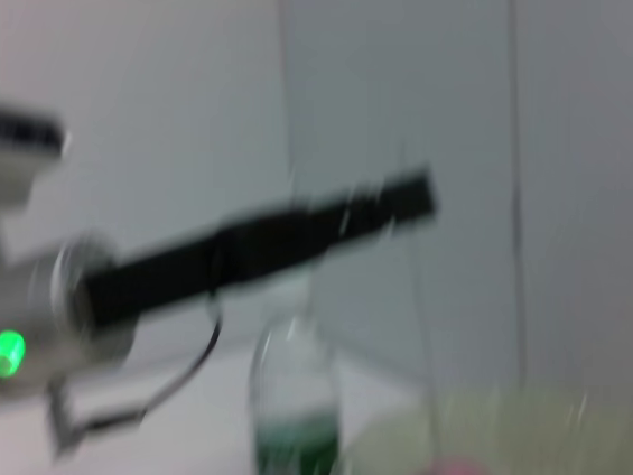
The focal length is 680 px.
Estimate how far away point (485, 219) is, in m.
0.593
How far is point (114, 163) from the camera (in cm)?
80.1
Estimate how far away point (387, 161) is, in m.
0.713
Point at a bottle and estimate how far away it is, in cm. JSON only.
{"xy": [292, 384], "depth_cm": 43.0}
